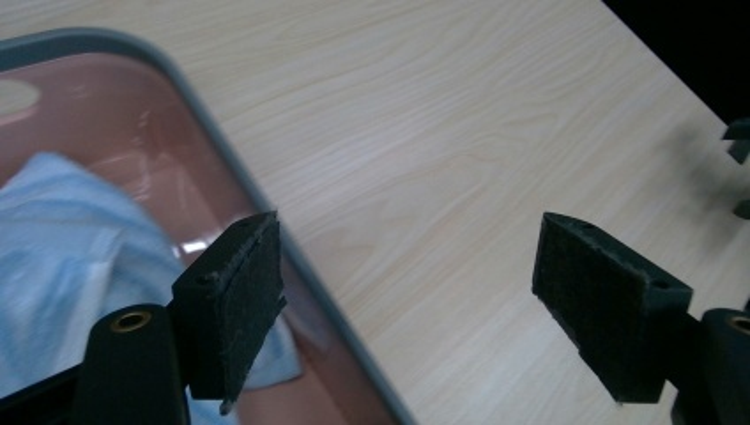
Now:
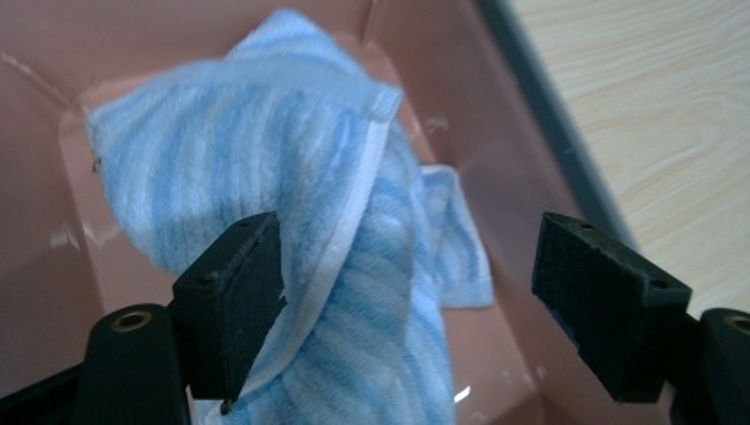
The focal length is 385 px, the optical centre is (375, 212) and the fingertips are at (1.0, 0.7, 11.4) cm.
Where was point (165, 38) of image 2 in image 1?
out of view
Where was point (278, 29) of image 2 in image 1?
[37, 172]
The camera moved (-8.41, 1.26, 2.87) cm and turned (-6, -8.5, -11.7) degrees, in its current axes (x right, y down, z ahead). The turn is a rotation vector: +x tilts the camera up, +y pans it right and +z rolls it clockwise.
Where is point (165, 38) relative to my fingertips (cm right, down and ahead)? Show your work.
In image 1: out of view, so can't triangulate
Estimated depth ≈ 18.4 cm
Right of the camera = (x − centre x) × depth / focal length = (165 − 375) × 18.4 / 385 = -10.0 cm
Down from the camera = (y − centre y) × depth / focal length = (38 − 212) × 18.4 / 385 = -8.3 cm
Offset = (right, down, depth) − fingertips = (-10.0, -8.3, 18.4) − (1.0, 0.7, 11.4) = (-11.0, -9.0, 7.0) cm
Between the fingers? no
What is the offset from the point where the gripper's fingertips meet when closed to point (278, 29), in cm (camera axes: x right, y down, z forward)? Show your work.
In image 1: (37, 172)
Lens distortion: small
Corrected for the turn = (37, 172) rotated by (6, 8.5, 11.7) degrees = (137, 80)
Shift in x = 137 − 278 = -141 px
Pixels from centre = 137 − 375 = -238 px
Depth = (focal length × move right − pixels from centre × move ahead) / shift = (385 × (-8.41) − (-238) × 2.87) / (-141) = (-3237.85 − (-683.06)) / (-141) = -2554.79 / (-141) = 18.1 cm
Right of the camera = (x − centre x) × depth / focal length = (278 − 375) × 18.1 / 385 = -4.6 cm
Down from the camera = (y − centre y) × depth / focal length = (29 − 212) × 18.1 / 385 = -8.6 cm
Offset = (right, down, depth) − fingertips = (-4.6, -8.6, 18.1) − (1.0, 0.7, 11.4) = (-5.6, -9.3, 6.7) cm
Between the fingers? no
